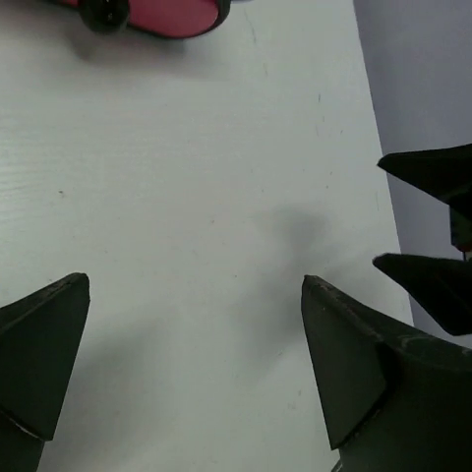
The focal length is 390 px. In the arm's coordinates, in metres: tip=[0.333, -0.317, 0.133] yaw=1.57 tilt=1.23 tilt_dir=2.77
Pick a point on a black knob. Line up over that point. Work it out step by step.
Black knob: at (103, 17)
Going straight down, the gripper lands at: (58, 293)
Offset right in the picture ≈ -0.006 m (measured in the arm's xy plane; from this camera angle, the point appears right of the landing spot)
Offset up in the picture ≈ 0.160 m
Picture right, in the arm's axes = (cos(yaw), sin(yaw)) = (cos(1.57), sin(1.57)) = (0.001, 1.000)
Picture up, in the arm's axes = (-sin(yaw), cos(yaw)) = (-1.000, 0.001)
Move = offset right × picture right + offset up × picture up = -0.006 × (0.001, 1.000) + 0.160 × (-1.000, 0.001) = (-0.160, -0.006) m
Goal = tip + move = (0.333, -0.317) + (-0.160, -0.006) = (0.173, -0.323) m
Length of the move = √((-0.160)² + (-0.006)²) = 0.160 m
Lined up before the move (within 0.02 m)? 0.160 ≥ 0.02, so no
